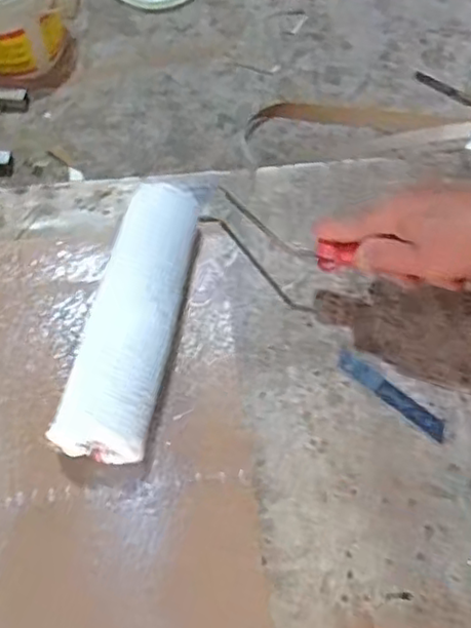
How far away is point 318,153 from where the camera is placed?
1.64 m

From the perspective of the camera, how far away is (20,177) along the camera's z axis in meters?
1.59

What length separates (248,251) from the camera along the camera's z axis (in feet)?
1.98

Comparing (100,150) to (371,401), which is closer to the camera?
(371,401)

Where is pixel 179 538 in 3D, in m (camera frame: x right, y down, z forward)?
(-0.042, 0.164, 0.519)

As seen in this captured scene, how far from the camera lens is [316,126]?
1652 mm

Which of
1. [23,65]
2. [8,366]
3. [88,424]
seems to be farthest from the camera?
[23,65]

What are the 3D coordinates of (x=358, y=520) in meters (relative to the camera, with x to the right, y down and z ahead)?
(0.092, 0.155, 0.537)

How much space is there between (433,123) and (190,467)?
4.537 feet

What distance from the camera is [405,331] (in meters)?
0.59

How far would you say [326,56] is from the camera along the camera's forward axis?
173.3 centimetres

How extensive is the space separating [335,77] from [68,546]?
1.49 m

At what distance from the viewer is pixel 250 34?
1762mm

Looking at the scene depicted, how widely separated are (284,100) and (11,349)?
52.02 inches

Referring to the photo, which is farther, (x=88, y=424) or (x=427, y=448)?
(x=427, y=448)

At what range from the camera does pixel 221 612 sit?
509mm

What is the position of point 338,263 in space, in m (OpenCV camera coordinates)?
(0.080, -0.040, 0.533)

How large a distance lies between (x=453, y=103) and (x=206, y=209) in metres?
1.31

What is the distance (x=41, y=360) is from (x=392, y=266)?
0.28m

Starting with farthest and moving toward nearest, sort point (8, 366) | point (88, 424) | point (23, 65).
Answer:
point (23, 65) > point (8, 366) > point (88, 424)

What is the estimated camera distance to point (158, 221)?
0.54 metres

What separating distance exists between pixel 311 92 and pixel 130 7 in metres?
0.56
